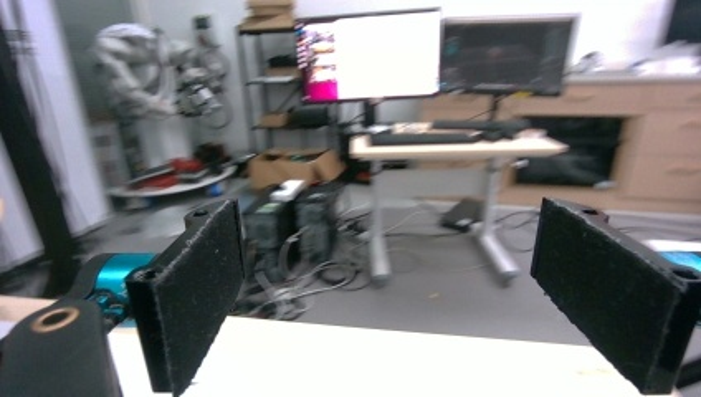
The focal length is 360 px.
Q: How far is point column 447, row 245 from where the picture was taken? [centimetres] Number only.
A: 202
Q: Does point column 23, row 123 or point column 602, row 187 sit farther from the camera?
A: point column 602, row 187
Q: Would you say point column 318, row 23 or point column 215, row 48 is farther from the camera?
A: point column 215, row 48
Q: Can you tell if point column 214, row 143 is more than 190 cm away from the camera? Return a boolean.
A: True
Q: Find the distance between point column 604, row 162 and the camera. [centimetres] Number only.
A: 234
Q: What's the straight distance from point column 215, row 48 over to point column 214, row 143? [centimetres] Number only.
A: 84
